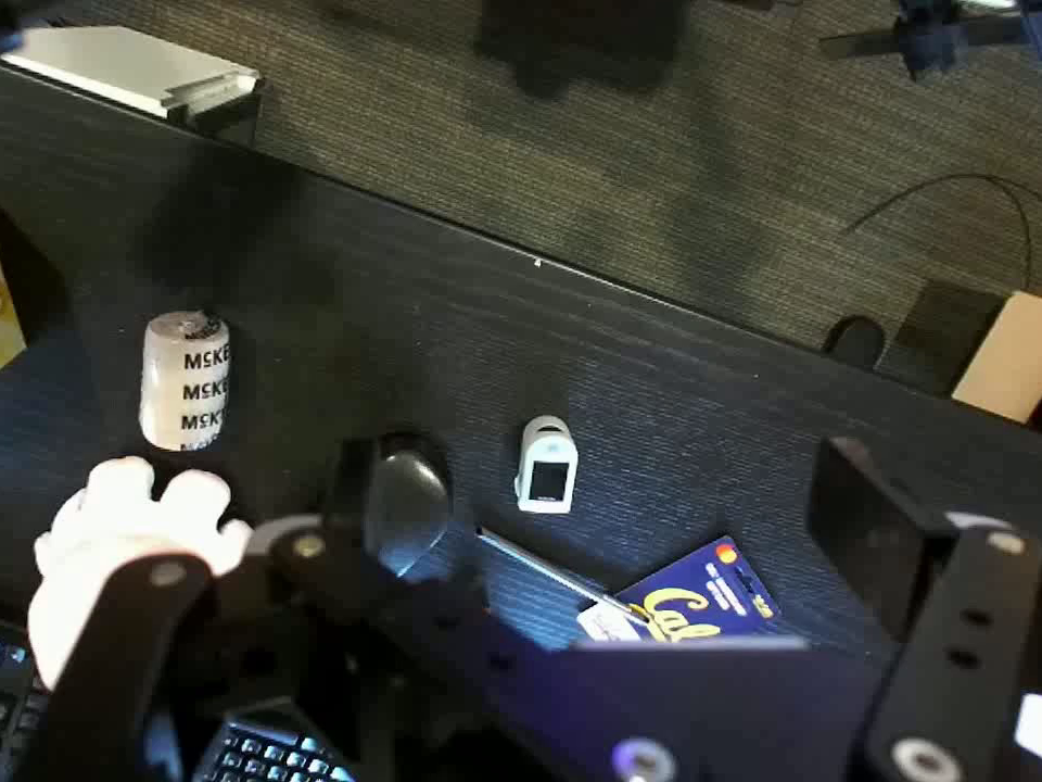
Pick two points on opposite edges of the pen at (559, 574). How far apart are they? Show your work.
True size ≈ 15.7 cm
Edges: (475, 530), (648, 622)
Size in pixels = √((648 − 475)² + (622 − 530)²) = 196 px
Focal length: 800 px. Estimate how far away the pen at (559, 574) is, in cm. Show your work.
Distance = focal length × true size / size in pixels = 800 × 15.7 / 196 = 64.1 cm
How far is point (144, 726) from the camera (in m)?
0.082
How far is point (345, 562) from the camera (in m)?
0.112
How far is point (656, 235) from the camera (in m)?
1.460
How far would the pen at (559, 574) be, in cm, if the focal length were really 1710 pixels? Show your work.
Distance = focal length × true size / size in pixels = 1710 × 15.7 / 196 = 137.0 cm
